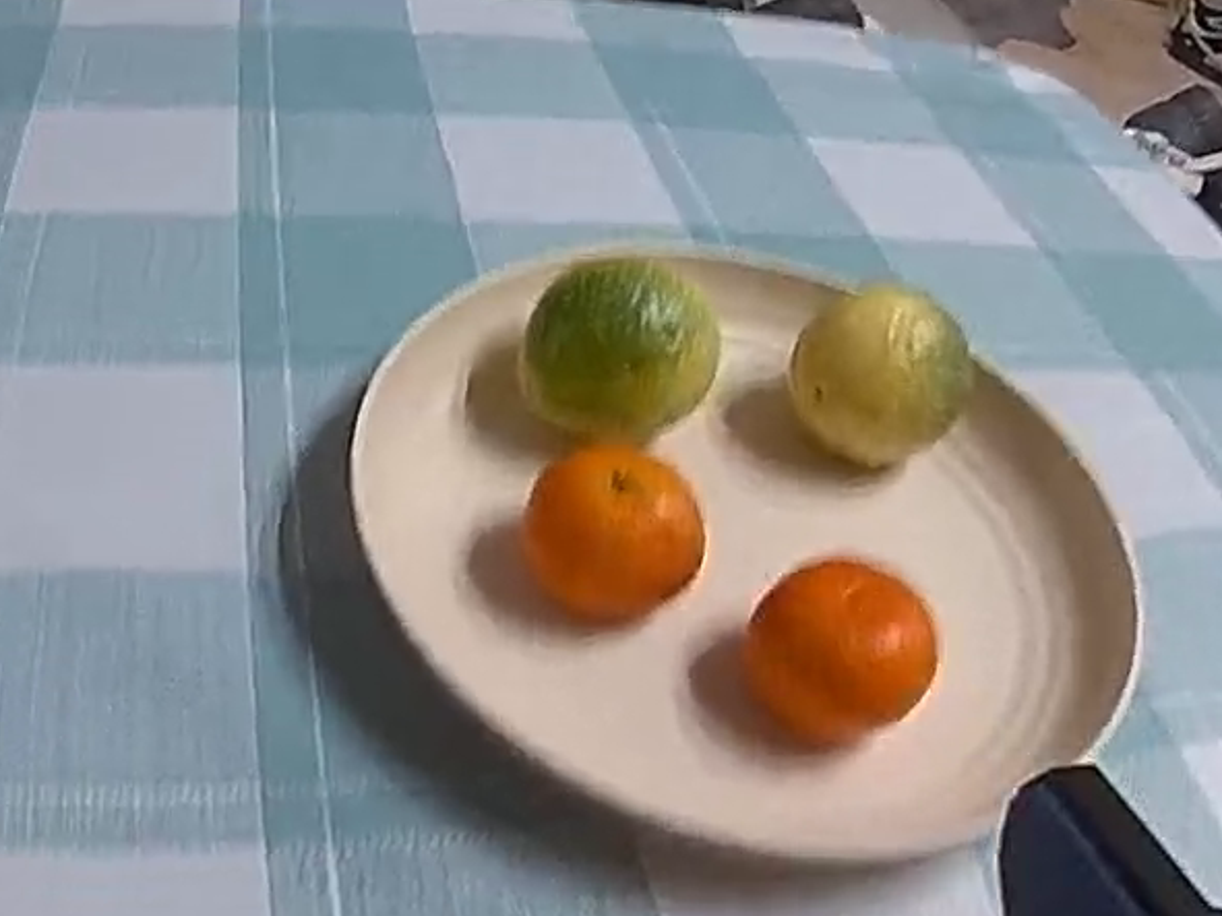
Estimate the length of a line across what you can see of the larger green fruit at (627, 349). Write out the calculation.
Actual span ≈ 5.7 cm
Edges: (522, 349), (720, 349)
Span in pixels = 720 − 522 = 198 px
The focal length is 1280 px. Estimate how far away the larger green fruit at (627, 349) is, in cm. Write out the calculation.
Depth = focal length × actual span / span in pixels = 1280 × 5.7 / 198 = 36.8 cm
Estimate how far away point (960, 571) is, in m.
0.353
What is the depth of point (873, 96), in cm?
61.3
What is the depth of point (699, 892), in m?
0.271
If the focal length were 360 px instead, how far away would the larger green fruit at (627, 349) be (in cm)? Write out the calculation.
Depth = focal length × actual span / span in pixels = 360 × 5.7 / 198 = 10.4 cm
